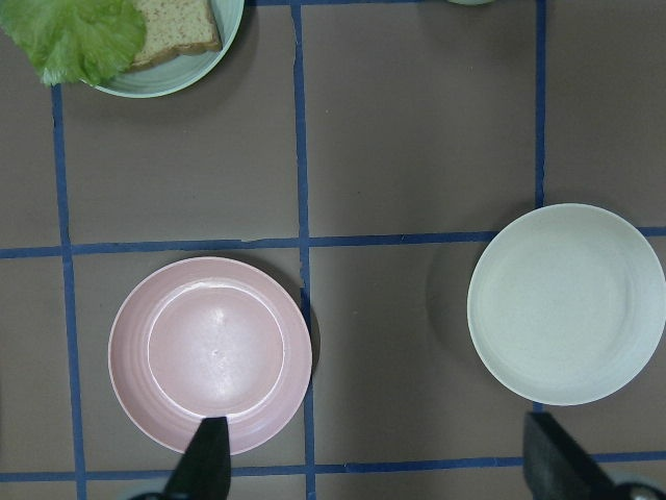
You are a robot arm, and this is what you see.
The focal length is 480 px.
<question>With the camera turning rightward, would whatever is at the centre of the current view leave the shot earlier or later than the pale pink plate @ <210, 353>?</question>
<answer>Later.</answer>
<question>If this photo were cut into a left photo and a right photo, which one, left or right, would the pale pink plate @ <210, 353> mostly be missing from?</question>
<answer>Right.</answer>
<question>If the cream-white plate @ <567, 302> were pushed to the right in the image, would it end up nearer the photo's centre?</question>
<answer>No.</answer>
